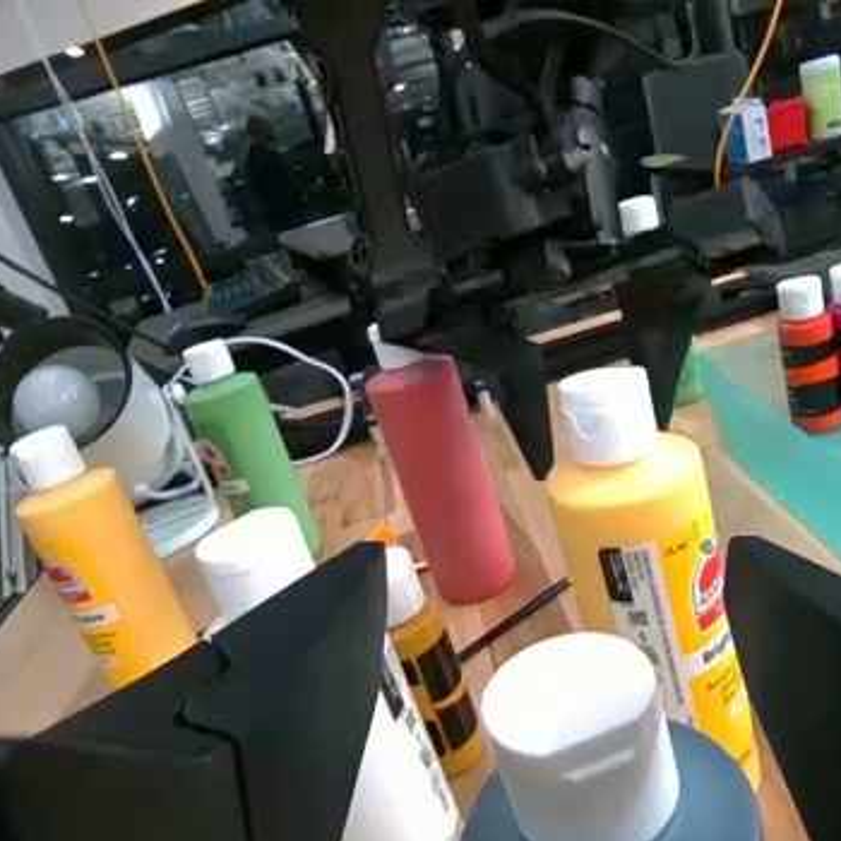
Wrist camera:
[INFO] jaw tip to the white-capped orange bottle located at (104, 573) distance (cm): 34.8
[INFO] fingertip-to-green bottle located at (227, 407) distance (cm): 43.3
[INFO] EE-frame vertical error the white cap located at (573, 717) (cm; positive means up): -3.1
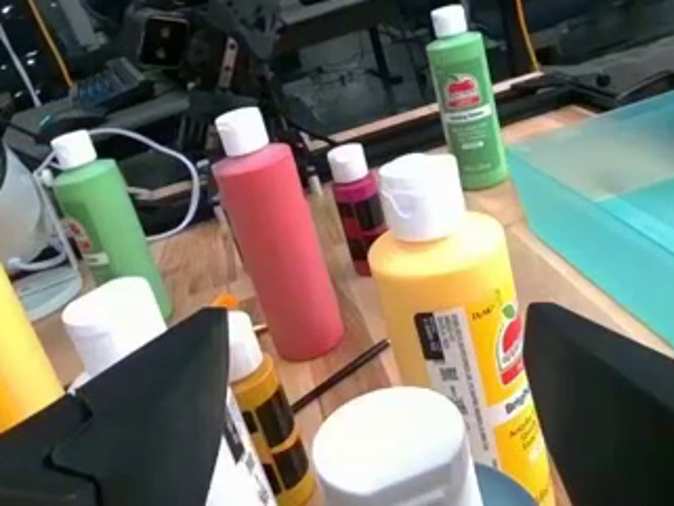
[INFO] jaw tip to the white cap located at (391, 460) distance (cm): 3.1
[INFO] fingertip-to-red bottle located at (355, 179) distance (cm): 39.4
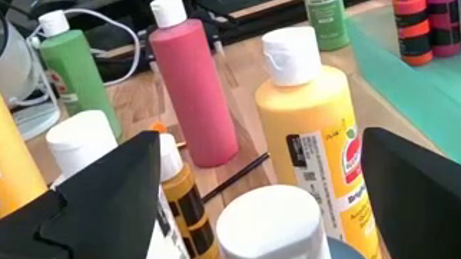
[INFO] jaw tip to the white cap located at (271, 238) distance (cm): 3.2
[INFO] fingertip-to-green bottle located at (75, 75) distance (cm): 43.8
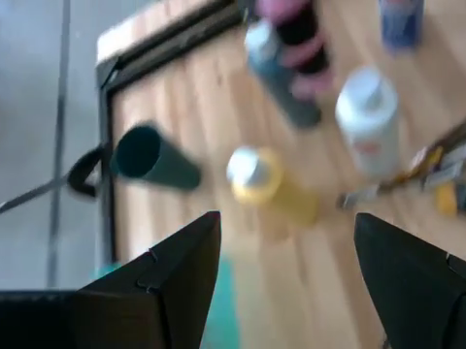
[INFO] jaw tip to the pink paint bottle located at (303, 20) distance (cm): 14.8
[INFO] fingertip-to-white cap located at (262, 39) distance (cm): 24.5
